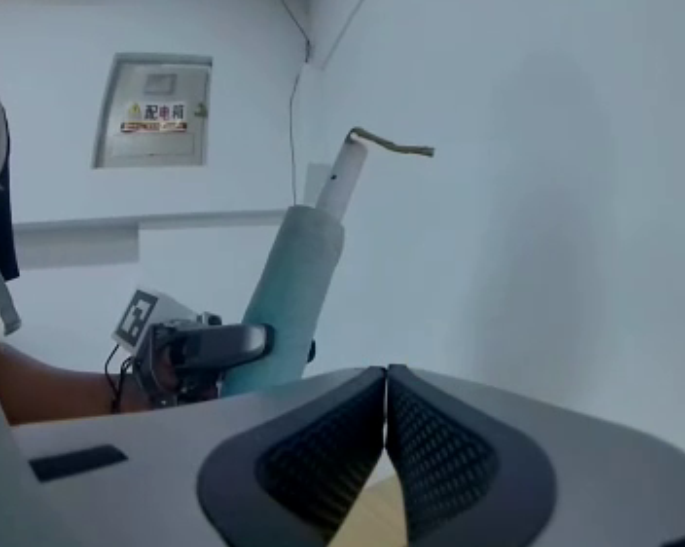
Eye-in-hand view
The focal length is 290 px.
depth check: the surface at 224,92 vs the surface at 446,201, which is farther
The surface at 224,92

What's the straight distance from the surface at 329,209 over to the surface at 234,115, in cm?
~116.2 centimeters

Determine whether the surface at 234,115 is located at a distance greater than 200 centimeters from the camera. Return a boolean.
False

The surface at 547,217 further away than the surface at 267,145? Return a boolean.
False

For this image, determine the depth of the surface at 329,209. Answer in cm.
~27.5 centimeters

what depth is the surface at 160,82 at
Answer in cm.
~107.2 centimeters

